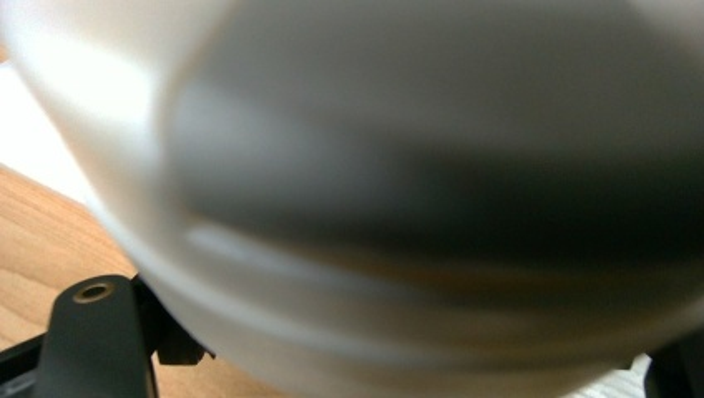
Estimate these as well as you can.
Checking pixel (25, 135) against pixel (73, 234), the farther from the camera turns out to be pixel (25, 135).
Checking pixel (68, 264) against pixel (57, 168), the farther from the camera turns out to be pixel (57, 168).
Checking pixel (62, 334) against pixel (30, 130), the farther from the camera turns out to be pixel (30, 130).
